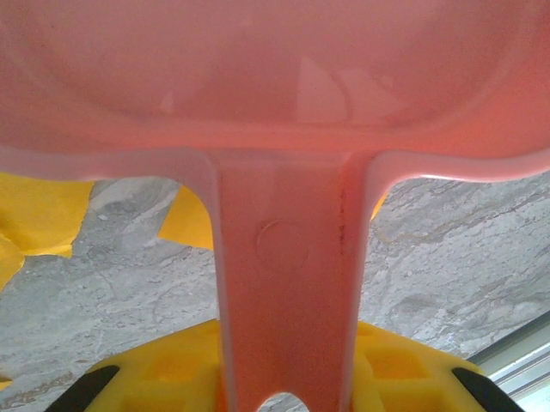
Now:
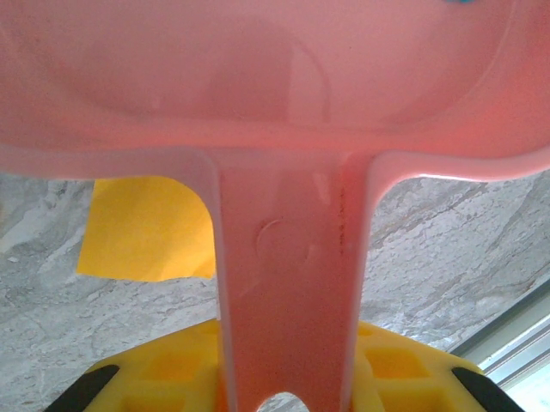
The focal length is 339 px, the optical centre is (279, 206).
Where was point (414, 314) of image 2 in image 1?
[456, 311]
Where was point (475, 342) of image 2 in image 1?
[500, 347]
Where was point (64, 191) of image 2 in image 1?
hidden
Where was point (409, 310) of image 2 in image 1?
[452, 307]
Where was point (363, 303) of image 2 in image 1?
[411, 296]
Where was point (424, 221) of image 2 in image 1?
[485, 220]
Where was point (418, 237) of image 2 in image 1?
[476, 235]
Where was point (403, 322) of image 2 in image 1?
[443, 318]
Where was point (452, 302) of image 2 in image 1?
[493, 303]
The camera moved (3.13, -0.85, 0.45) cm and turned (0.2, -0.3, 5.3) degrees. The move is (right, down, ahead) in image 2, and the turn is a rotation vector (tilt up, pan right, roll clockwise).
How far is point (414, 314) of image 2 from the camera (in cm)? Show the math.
In image 1: (456, 311)
Lens distortion: small
Corrected for the turn = (456, 311) rotated by (-0.2, 0.3, -5.3) degrees = (467, 296)
Disparity in x = 467 - 414 = 53 px
Pixels from centre = 467 - 279 = 188 px
Depth = (focal length * move right - pixels from centre * move ahead) / disparity = (339 * 3.13 - 188 * 0.45) / 53 = (1061.07 - 84.6) / 53 = 976.47 / 53 = 18.4 cm
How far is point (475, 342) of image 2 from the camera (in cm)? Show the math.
In image 1: (500, 347)
Lens distortion: small
Corrected for the turn = (500, 347) rotated by (-0.2, 0.3, -5.3) degrees = (515, 328)
Disparity in x = 515 - 475 = 40 px
Pixels from centre = 515 - 279 = 236 px
Depth = (focal length * move right - pixels from centre * move ahead) / disparity = (339 * 3.13 - 236 * 0.45) / 40 = (1061.07 - 106.2) / 40 = 954.87 / 40 = 23.9 cm
